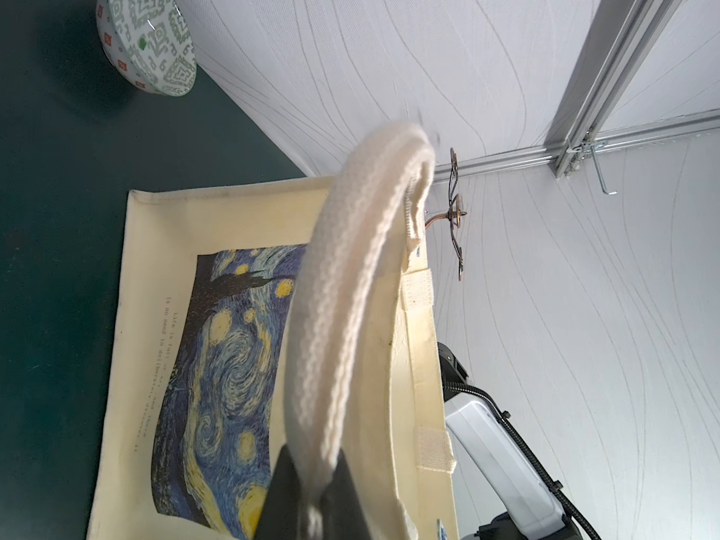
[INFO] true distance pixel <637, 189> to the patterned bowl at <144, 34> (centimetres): 95.6
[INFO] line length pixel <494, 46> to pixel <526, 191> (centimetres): 41.3
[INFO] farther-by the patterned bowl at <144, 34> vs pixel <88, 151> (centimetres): 5.2
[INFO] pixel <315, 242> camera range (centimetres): 8.0
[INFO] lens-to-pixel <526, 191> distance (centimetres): 91.7
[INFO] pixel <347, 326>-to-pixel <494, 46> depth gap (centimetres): 49.6
